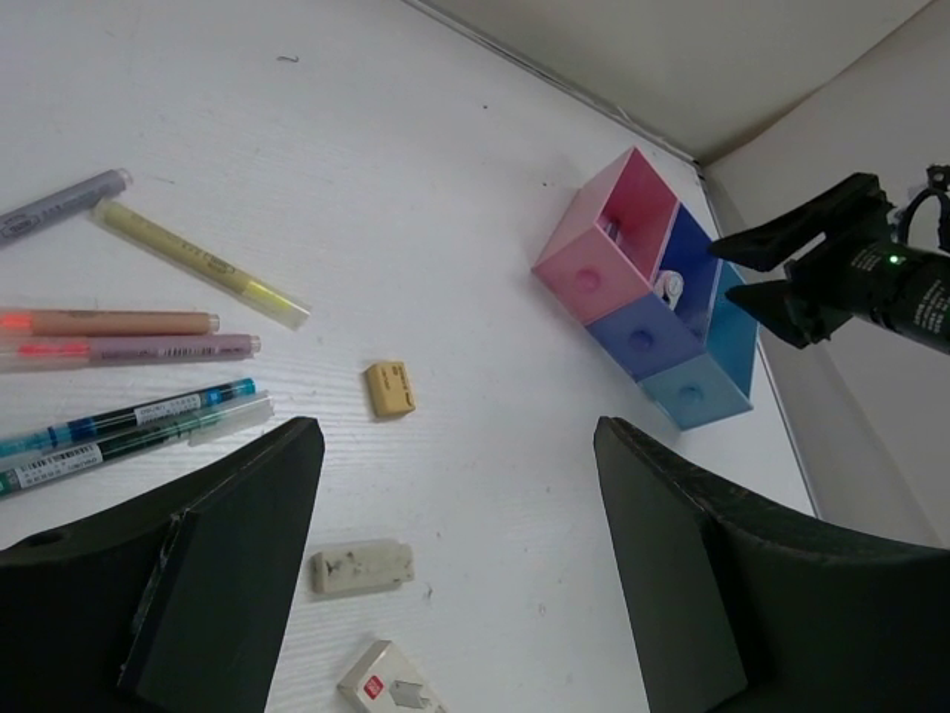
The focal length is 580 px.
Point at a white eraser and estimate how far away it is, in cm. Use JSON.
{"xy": [389, 691], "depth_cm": 28.7}
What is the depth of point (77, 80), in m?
0.315
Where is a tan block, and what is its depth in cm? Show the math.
Location: (389, 386)
Edge pixels: (382, 360), (396, 418)
Apparent size = √((396 - 382)² + (418 - 360)²) = 60 px
Actual size ≈ 3.7 cm
Distance = focal length × actual size / apparent size = 580 × 3.7 / 60 = 35.8 cm
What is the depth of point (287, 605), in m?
0.123
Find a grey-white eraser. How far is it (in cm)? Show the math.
Location: (359, 565)
Edge pixels: (308, 574), (413, 562)
Apparent size = √((413 - 308)² + (574 - 562)²) = 106 px
Actual size ≈ 5.7 cm
Distance = focal length × actual size / apparent size = 580 × 5.7 / 106 = 31.2 cm
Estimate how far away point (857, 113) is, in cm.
77.0
